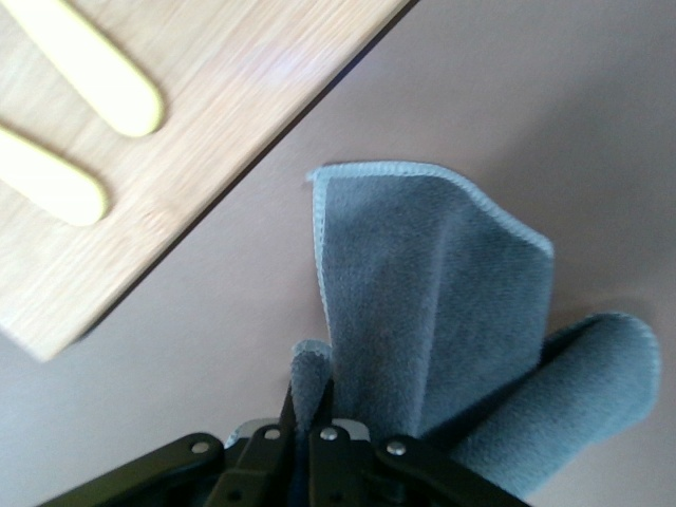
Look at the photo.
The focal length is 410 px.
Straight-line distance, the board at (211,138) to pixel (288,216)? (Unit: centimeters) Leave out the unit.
5
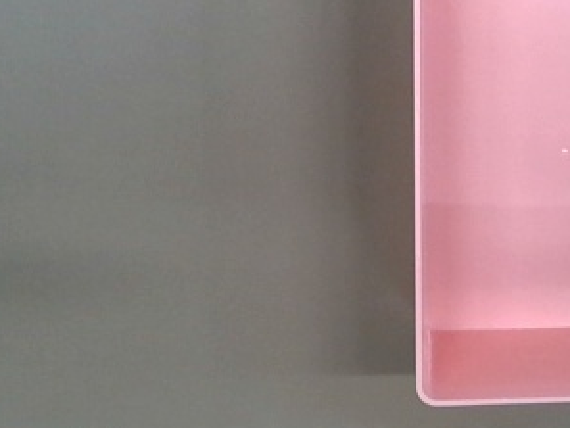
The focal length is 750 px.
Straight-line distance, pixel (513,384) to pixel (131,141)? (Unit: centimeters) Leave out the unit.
35
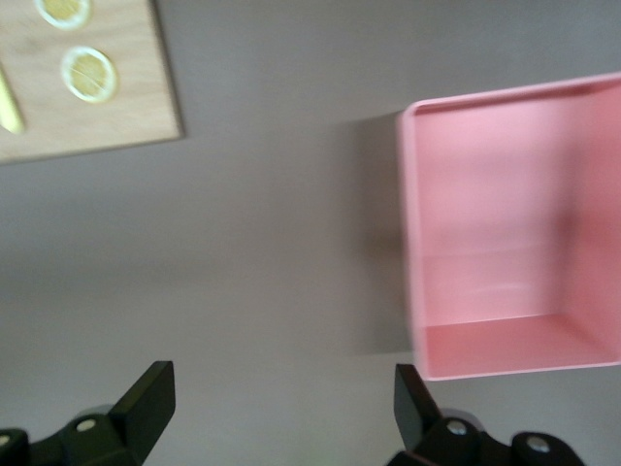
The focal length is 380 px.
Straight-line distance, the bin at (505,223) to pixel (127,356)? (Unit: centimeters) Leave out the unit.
58
